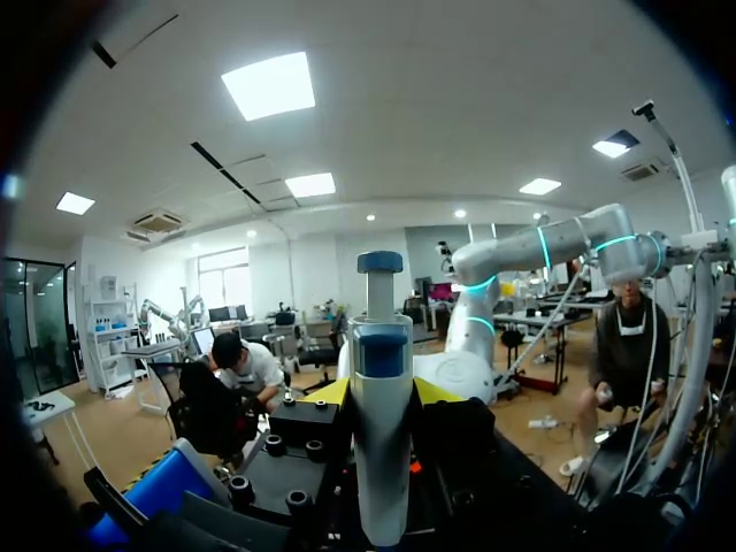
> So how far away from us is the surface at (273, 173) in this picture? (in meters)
about 2.42 m
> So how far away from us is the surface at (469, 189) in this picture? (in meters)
about 3.58 m
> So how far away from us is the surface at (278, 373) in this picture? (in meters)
about 1.58 m
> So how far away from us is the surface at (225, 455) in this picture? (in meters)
about 0.81 m
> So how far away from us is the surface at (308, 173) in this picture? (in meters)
about 2.61 m
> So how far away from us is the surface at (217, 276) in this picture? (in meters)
about 4.94 m
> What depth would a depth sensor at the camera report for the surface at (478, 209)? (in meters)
about 4.53 m
